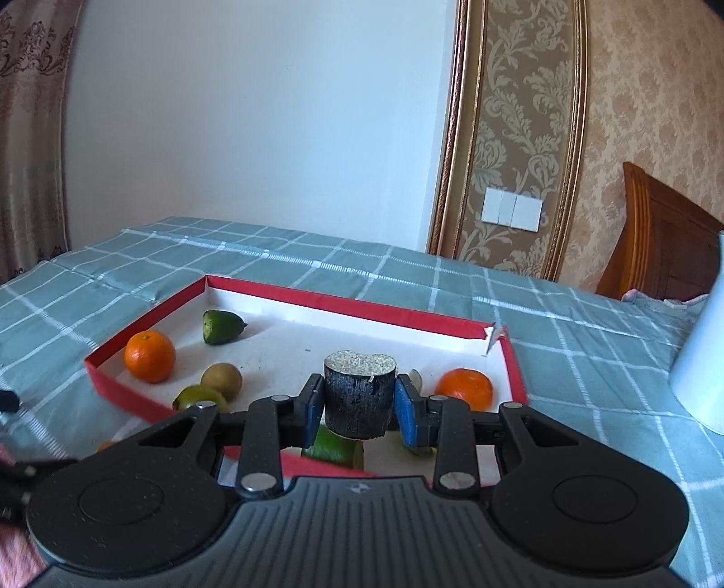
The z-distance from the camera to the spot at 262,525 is 44 millimetres.
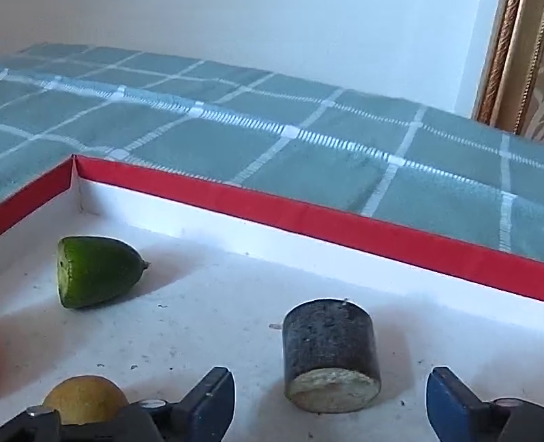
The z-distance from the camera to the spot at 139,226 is 272 millimetres.
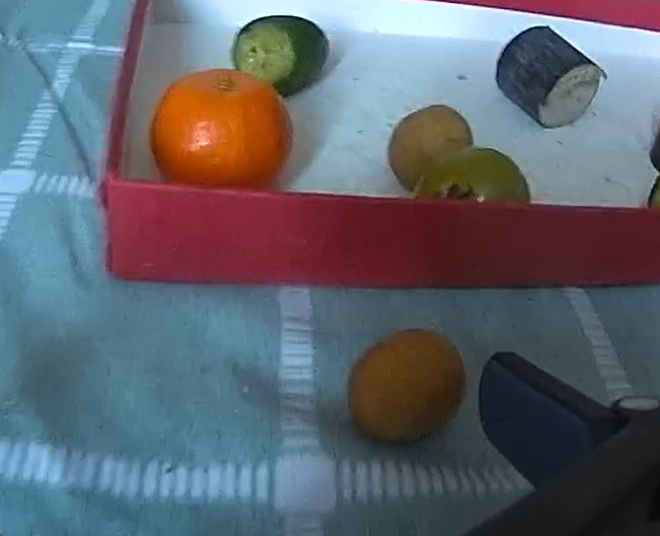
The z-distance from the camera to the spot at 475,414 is 185 millimetres.
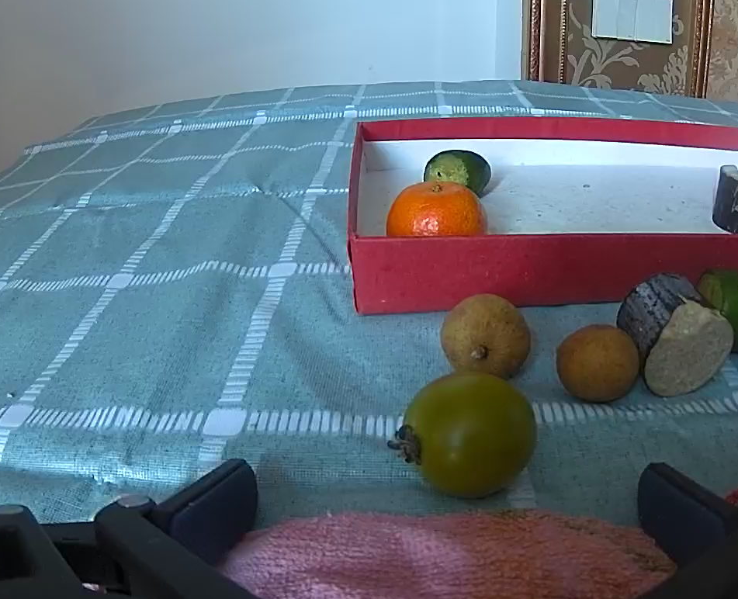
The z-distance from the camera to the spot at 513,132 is 371 millimetres.
